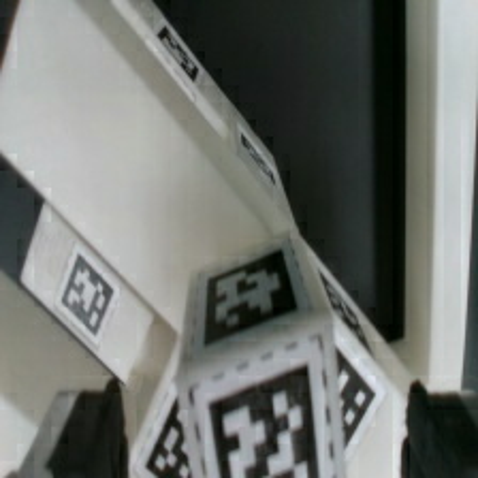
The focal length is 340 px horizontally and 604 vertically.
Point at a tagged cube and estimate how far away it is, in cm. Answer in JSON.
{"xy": [257, 374], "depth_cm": 6.6}
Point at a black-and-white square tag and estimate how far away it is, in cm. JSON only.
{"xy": [86, 297], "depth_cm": 17.1}
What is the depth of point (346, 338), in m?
0.10
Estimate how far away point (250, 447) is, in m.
0.07
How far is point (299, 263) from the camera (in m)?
0.08
